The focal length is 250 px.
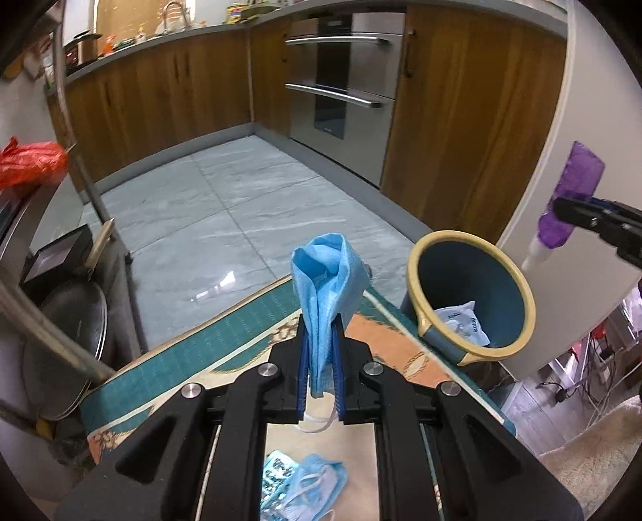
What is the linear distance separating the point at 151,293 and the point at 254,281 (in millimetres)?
327

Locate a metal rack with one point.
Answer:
(90,182)

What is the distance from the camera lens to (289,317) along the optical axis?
33.0cm

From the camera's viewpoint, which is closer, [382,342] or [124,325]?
[382,342]

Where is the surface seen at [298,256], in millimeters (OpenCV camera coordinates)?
(-9, -3, 107)

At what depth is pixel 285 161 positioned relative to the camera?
115.3 cm

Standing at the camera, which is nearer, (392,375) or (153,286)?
(392,375)

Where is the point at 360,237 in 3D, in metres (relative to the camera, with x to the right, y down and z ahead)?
(0.135, -0.082, 0.794)

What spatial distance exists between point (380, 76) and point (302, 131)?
1.701ft

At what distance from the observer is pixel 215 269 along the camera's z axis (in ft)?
2.238

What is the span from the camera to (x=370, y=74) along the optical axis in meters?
0.572

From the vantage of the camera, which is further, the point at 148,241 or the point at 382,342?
the point at 148,241

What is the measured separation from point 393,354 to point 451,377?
0.291ft

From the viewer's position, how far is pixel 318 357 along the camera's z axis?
3.79 inches

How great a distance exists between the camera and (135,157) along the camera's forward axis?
1031 mm

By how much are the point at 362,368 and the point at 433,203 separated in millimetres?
677

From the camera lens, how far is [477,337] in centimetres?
40.6

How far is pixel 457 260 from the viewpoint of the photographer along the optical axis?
0.450m
